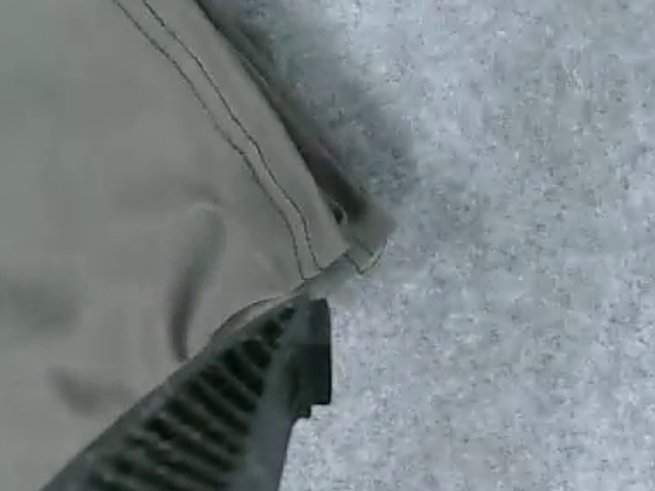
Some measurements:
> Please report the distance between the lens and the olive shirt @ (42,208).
Approx. 10.2 in
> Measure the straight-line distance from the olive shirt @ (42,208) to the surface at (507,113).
Approx. 6.1 in
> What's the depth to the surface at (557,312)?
Approx. 10.4 in
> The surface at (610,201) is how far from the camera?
Approx. 10.1 in
